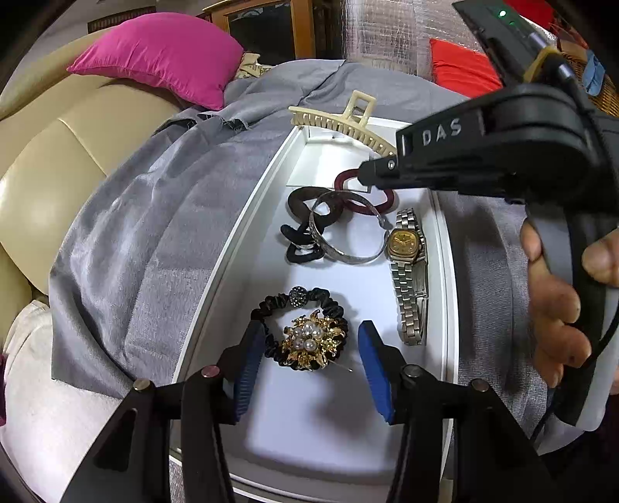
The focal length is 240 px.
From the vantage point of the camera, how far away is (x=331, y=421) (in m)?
0.113

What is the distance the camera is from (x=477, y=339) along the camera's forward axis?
124mm

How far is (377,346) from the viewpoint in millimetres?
90

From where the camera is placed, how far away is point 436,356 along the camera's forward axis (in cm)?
10.8

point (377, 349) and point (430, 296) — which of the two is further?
point (430, 296)

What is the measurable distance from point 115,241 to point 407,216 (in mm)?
325

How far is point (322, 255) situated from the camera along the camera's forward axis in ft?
0.554

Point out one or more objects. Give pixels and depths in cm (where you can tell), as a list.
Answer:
- white tray (248,216): 15.7 cm
- silver bangle (347,250)
- gold-faced watch (406,243): 16.4 cm
- black hair tie (300,247)
- maroon hair band (380,207)
- brown hair band (304,196)

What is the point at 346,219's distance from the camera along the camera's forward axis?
0.629 ft

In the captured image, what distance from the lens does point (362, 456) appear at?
9.9cm

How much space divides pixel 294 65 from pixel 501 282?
2.104ft

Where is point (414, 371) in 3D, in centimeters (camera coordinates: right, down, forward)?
(3.7, 3.7, 7.2)

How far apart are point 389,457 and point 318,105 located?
58.2 centimetres

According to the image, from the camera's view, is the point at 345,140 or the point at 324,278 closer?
the point at 324,278

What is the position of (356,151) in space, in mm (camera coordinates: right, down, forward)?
(53, -128, 240)

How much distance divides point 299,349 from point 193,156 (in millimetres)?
328

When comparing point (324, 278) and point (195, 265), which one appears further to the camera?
point (195, 265)

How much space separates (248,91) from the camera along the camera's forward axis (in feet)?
1.342
